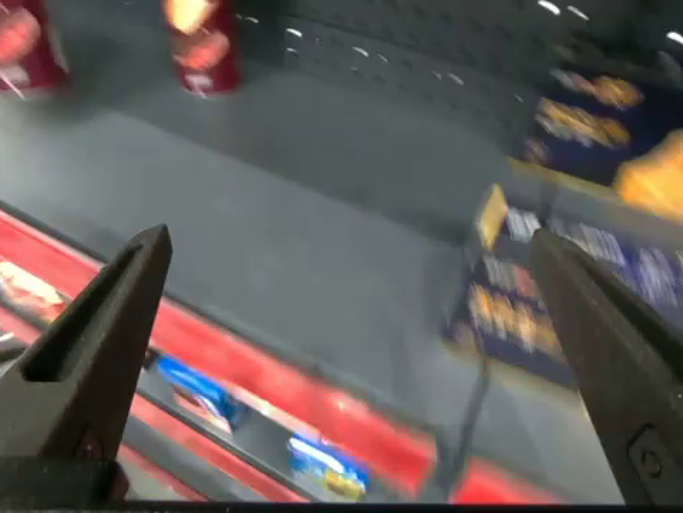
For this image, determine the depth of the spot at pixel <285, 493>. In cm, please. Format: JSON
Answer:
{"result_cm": 59.9}
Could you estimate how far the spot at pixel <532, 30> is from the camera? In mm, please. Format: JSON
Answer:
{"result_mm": 394}
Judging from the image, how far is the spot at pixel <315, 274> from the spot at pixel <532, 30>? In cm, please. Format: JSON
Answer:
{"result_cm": 27.8}
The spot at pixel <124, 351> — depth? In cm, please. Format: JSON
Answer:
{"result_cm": 9.1}
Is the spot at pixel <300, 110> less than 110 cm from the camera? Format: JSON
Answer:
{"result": true}
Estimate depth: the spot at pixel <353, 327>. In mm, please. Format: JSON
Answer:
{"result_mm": 305}
